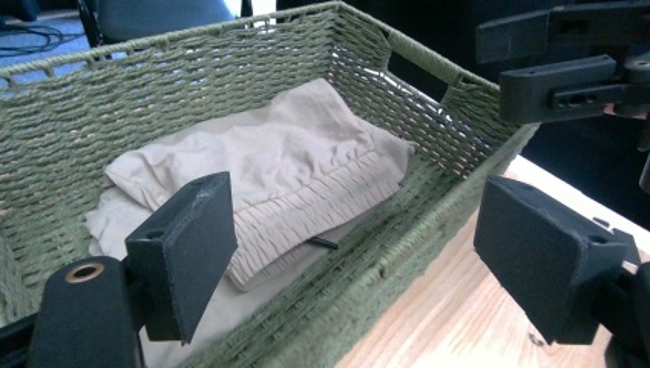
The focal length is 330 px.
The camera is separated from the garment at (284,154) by 0.336 m.
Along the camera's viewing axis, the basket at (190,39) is 0.289 m out.
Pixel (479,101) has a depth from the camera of 0.318 m.
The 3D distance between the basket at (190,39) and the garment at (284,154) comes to 0.132 m.
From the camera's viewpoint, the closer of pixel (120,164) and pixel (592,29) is pixel (592,29).
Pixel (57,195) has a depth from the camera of 0.284 m.
